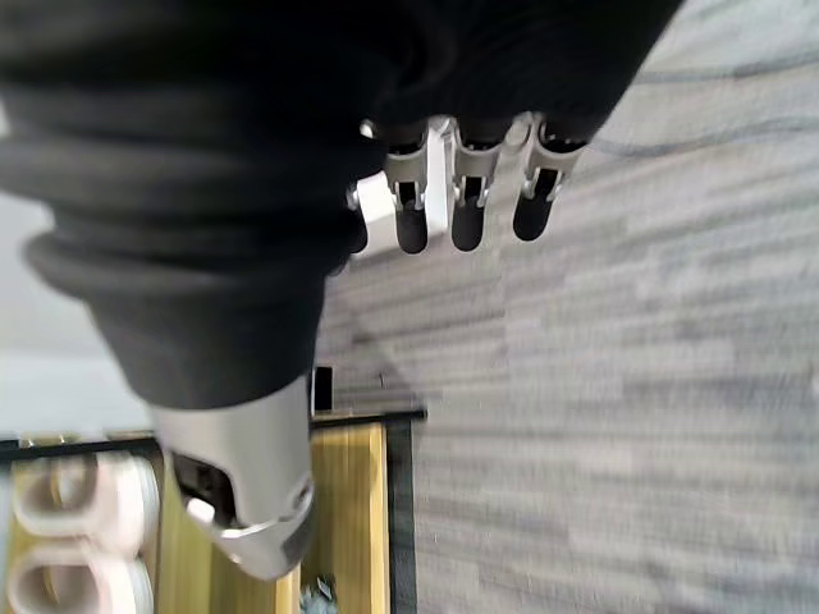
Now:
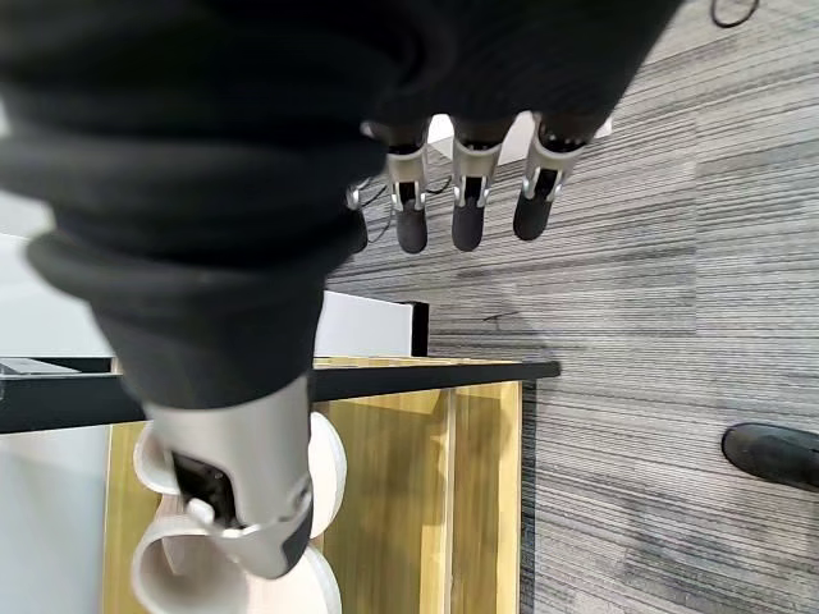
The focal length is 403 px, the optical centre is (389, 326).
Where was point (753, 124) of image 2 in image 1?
hidden
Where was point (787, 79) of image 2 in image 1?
hidden
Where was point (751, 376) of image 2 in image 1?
[546, 407]
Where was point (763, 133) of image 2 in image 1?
hidden
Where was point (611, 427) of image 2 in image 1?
[462, 461]
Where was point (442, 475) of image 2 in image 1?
hidden
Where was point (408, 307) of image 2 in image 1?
hidden
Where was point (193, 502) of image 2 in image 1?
on the gripper
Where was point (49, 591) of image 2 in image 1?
out of view
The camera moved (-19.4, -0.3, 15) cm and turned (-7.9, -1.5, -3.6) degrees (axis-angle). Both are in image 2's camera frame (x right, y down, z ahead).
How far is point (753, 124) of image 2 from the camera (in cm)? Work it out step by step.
In image 1: hidden, so can't triangulate
Depth ~ 52.3 cm
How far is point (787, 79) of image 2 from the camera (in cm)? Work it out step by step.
In image 1: hidden, so can't triangulate
Depth ~ 50.1 cm
